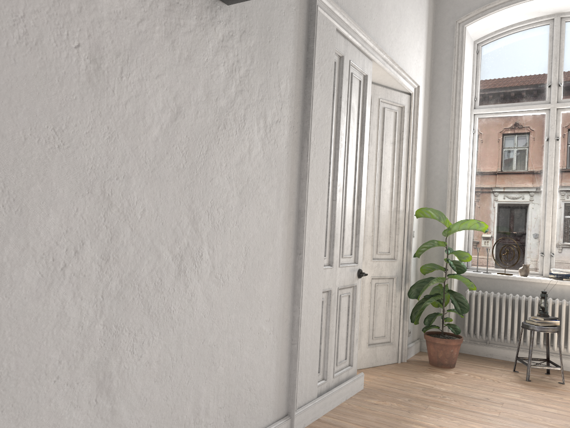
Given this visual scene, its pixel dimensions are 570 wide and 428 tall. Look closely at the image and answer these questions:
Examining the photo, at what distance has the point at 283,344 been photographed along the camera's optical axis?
10.2 ft

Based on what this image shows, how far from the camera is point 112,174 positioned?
6.35 ft

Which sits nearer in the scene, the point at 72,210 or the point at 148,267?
the point at 72,210

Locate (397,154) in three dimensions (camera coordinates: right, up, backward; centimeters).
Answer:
(117, 66, -511)

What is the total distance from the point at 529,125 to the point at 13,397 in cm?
576

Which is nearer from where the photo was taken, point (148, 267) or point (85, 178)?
point (85, 178)

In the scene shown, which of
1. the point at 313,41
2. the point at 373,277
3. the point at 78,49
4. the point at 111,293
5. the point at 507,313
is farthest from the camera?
the point at 507,313

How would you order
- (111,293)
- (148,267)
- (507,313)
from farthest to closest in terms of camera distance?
(507,313) → (148,267) → (111,293)

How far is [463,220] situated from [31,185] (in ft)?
14.2

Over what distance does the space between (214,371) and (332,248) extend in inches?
59.2

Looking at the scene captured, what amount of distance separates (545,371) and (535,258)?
124cm

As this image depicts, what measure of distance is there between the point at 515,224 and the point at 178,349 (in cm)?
471

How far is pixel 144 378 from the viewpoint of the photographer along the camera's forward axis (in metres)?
2.12

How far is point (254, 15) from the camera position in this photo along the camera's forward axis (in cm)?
271

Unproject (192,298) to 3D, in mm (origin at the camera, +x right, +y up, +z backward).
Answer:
(-442, -387, -2366)

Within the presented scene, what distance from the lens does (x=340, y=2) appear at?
143 inches

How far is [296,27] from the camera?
311cm

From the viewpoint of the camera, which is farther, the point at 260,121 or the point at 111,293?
the point at 260,121

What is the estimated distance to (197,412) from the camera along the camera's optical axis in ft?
7.96

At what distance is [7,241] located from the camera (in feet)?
5.23

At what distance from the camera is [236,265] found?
2.66 meters

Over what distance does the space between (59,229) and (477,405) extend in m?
3.53

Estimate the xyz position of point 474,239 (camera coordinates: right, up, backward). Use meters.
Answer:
(2.29, -0.26, -5.96)
